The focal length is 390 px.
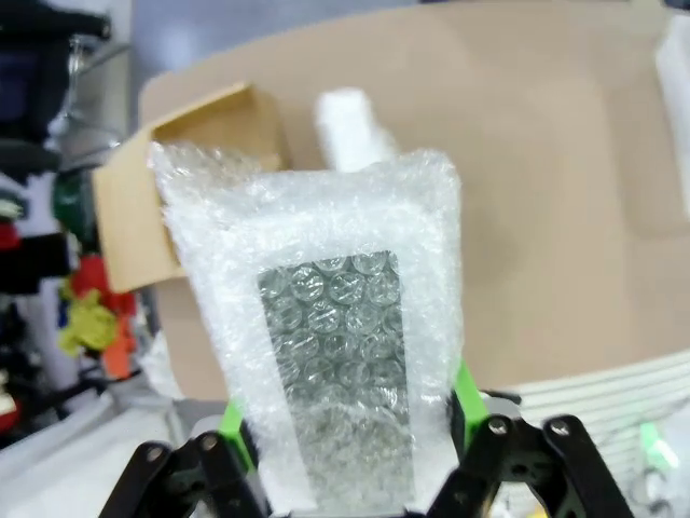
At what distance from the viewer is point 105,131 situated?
5.314 feet

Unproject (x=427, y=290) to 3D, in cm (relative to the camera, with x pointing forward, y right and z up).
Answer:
(10.7, 2.2, -0.7)

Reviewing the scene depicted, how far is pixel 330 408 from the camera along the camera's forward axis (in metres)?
0.113

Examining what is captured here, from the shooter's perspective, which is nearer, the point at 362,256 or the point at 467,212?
the point at 362,256

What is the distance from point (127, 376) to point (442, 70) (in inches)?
67.02

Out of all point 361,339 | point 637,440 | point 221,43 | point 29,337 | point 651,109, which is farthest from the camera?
point 29,337

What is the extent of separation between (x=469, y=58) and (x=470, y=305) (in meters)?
0.363

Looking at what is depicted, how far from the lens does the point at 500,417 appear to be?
0.103 m

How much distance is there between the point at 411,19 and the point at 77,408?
2.352 meters

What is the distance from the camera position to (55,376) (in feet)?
6.048

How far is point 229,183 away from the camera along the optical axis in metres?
0.108

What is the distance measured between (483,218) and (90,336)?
65.02 inches

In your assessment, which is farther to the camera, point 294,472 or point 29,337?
point 29,337

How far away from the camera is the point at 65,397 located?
1.463 m

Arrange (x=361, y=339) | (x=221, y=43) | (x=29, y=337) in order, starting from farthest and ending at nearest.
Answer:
(x=29, y=337) > (x=221, y=43) > (x=361, y=339)

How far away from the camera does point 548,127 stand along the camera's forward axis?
1.616 ft

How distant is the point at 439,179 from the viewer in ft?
0.373

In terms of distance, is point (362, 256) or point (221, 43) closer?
point (362, 256)

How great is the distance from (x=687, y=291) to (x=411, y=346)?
637 mm

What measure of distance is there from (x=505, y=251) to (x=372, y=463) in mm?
463

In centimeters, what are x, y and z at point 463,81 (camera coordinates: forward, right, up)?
(51.0, 16.6, 26.7)

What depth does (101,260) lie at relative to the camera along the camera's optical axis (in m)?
1.503

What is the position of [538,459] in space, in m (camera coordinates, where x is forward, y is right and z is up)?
(0.087, 0.051, -0.052)
